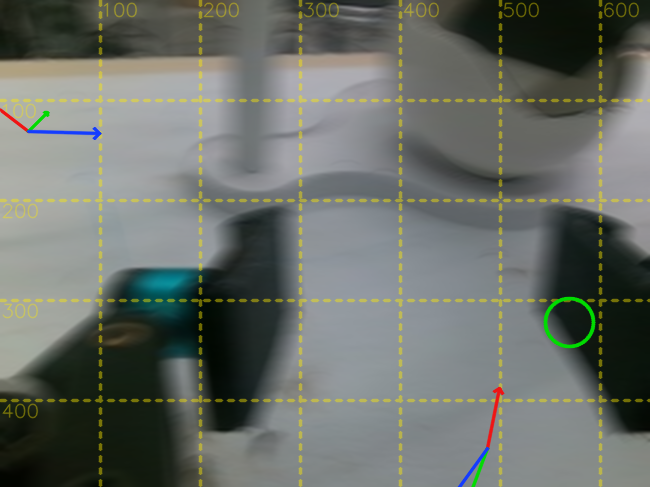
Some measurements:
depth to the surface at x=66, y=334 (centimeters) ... 18.2
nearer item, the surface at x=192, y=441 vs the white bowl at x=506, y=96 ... surface at x=192, y=441
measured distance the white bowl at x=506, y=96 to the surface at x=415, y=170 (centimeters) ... 7.2
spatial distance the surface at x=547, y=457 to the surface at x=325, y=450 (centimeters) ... 7.9
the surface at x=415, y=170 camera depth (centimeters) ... 26.9
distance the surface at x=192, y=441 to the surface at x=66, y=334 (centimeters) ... 6.4
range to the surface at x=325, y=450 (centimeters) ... 15.8
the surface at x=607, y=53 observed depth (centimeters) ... 25.1
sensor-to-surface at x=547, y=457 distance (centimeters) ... 16.3
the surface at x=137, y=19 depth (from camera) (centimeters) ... 190.4
